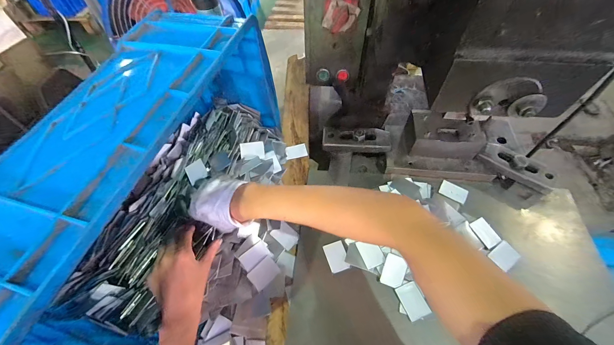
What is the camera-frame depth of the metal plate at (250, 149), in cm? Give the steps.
Edge pixels: (239, 150), (264, 150)
Real size parallel to the image plane ~ 4.9 cm
Size in pixels = 264 - 239 = 25 px
Focal length ~ 260 px
Depth = focal length * real size / size in pixels = 260 * 4.9 / 25 = 51.0 cm
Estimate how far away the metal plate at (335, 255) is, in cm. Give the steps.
Edge pixels: (331, 242), (341, 271)
Real size parallel to the image plane ~ 5.1 cm
Size in pixels = sqrt((341 - 331)**2 + (271 - 242)**2) = 31 px
Depth = focal length * real size / size in pixels = 260 * 5.1 / 31 = 42.8 cm
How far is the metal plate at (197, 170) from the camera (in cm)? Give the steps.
Edge pixels: (188, 178), (206, 167)
Real size parallel to the image plane ~ 3.9 cm
Size in pixels = sqrt((206 - 188)**2 + (178 - 167)**2) = 21 px
Depth = focal length * real size / size in pixels = 260 * 3.9 / 21 = 48.3 cm
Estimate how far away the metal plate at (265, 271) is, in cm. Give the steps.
Edge pixels: (252, 284), (276, 263)
Real size parallel to the image plane ~ 5.3 cm
Size in pixels = sqrt((276 - 252)**2 + (284 - 263)**2) = 32 px
Depth = focal length * real size / size in pixels = 260 * 5.3 / 32 = 43.1 cm
